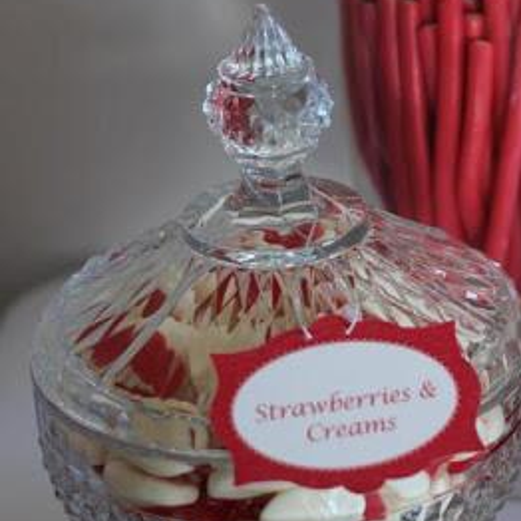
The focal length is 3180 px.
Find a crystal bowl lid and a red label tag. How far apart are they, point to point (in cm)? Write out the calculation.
Crystal bowl lid: at (259, 273), depth ≈ 97.4 cm
Red label tag: at (347, 404), depth ≈ 94.3 cm
Gap across the image ≈ 4.5 cm
Depth gap = 97.4 − 94.3 = 3.1 cm
Straight-line distance = √(gap across the image² + depth gap²) = √(4.5² + 3.1²) = 5.5 cm
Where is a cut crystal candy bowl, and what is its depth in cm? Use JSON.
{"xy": [247, 305], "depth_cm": 96.8}
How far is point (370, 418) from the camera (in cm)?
94.3
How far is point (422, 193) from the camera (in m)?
1.144
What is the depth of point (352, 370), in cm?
94.8
